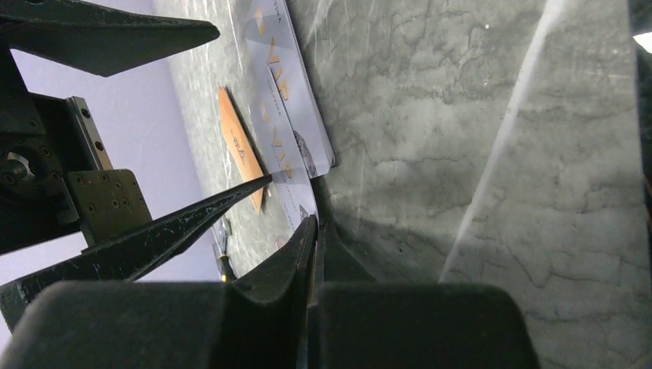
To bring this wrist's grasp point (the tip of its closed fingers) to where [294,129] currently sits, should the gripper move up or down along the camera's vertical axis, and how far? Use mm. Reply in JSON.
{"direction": "up", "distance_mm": 42}

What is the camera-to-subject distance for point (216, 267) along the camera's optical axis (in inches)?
31.51

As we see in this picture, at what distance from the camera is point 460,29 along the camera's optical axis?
0.068 metres

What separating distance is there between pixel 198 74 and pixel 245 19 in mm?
203

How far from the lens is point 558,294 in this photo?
2.51 inches

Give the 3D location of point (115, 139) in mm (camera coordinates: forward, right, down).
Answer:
(641, -419, -84)

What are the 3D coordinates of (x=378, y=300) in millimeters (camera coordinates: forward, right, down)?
(32, 4, 11)

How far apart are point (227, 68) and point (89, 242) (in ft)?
0.482

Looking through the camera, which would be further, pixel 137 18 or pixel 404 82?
pixel 137 18

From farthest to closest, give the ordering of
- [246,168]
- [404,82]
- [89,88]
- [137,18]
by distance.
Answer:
[89,88]
[246,168]
[137,18]
[404,82]

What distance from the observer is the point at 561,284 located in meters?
0.063

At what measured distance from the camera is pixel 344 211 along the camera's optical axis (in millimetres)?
136

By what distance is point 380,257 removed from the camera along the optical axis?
120 mm

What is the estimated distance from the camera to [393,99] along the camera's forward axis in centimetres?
9.2

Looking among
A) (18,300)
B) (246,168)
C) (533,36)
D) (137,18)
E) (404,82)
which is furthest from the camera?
(246,168)

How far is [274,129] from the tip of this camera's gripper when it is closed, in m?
0.056

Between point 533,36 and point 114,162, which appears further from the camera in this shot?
point 114,162

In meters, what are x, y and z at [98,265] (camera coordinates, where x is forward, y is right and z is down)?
(0.132, -0.093, 0.033)

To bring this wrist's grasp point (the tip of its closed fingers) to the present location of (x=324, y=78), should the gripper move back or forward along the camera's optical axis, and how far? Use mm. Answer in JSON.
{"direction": "back", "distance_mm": 27}

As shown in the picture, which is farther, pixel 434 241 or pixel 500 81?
pixel 434 241

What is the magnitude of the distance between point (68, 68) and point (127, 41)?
56.9cm

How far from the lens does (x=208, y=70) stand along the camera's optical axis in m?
0.307

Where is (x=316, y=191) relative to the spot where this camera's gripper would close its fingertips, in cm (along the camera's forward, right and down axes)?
(0.8, -0.2, -1.5)

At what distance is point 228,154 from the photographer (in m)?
0.327

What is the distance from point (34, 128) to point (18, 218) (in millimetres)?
40

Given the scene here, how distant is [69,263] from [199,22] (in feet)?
0.436

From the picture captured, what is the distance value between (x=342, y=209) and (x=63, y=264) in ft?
0.349
